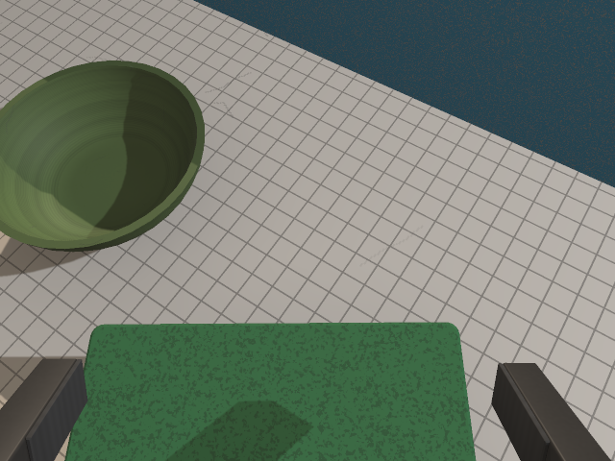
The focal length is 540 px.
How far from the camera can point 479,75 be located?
67.0 centimetres

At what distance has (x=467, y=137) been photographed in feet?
0.749

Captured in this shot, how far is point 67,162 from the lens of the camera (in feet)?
0.743

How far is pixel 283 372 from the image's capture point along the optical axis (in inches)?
5.73

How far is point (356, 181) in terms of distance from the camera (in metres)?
0.221

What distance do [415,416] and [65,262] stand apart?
0.145 meters

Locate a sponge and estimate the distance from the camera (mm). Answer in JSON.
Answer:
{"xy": [274, 393], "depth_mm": 143}

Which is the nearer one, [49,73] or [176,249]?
[176,249]

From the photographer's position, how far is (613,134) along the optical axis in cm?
62.5

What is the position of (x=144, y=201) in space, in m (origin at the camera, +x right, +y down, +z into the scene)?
(-0.065, -0.012, 0.216)

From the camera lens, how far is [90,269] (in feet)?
0.678

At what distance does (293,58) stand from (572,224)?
0.143 metres

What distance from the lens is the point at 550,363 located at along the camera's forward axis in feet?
0.597

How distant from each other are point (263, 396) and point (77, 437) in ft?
0.162

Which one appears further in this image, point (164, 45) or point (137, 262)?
point (164, 45)

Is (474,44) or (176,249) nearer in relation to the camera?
(176,249)

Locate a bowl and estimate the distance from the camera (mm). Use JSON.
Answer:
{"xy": [96, 155], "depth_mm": 228}

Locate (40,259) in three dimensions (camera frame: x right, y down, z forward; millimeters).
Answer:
(-104, 11, 210)

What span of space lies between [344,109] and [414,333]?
12.2 centimetres
